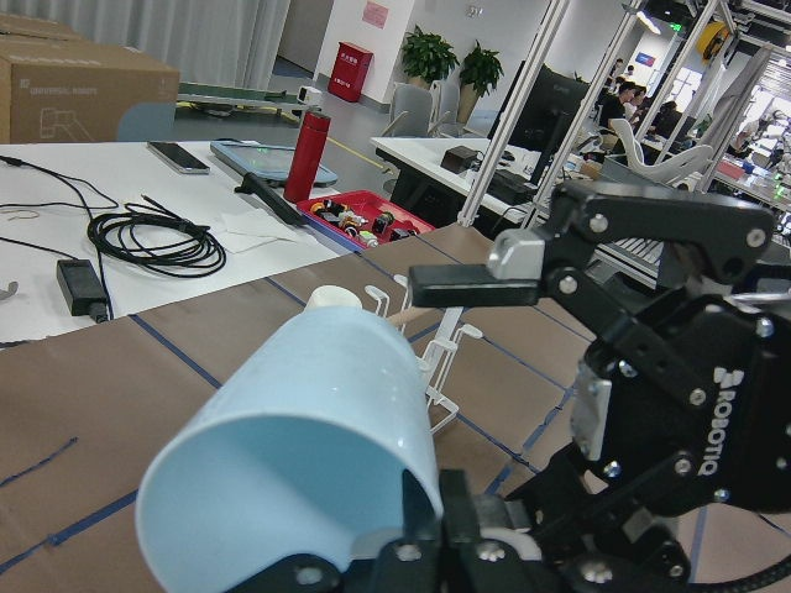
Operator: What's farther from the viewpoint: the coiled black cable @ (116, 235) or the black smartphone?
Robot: black smartphone
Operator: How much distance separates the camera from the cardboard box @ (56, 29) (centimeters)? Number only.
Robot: 290.2
